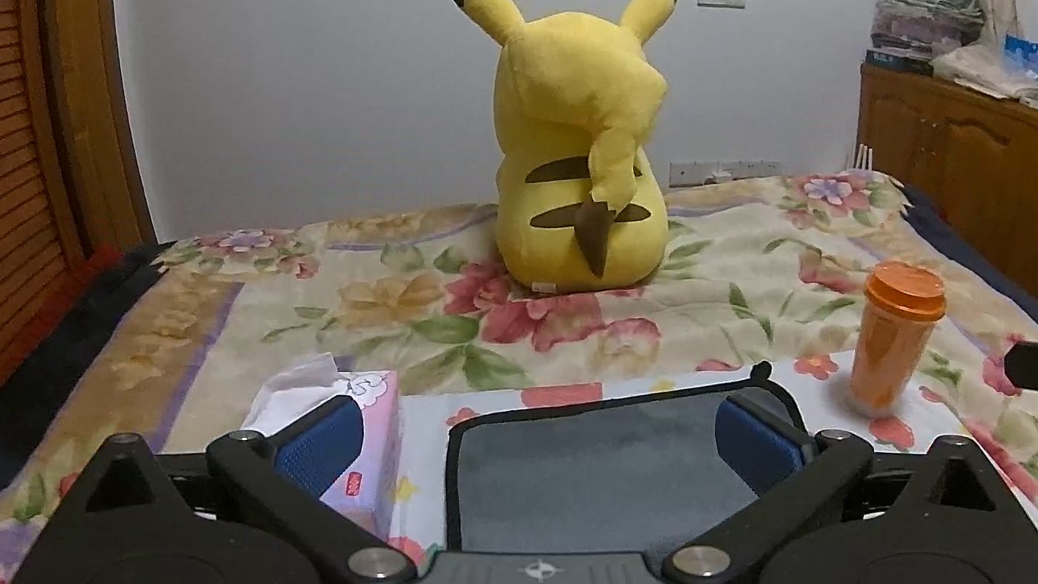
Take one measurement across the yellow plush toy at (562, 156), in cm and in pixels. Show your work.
Actual size ≈ 36.9 cm
Endpoints: (562, 292), (563, 12)
Size in the image = √((563 - 562)² + (292 - 12)²) = 280 px
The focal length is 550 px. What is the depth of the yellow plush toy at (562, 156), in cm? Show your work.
Distance from the camera = focal length · actual size / size in the image = 550 · 36.9 / 280 = 72.5 cm
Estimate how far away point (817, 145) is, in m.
1.818
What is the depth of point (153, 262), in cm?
75.6
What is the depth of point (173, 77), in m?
1.420
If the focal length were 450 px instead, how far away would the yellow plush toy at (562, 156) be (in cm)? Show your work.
Distance from the camera = focal length · actual size / size in the image = 450 · 36.9 / 280 = 59.3 cm
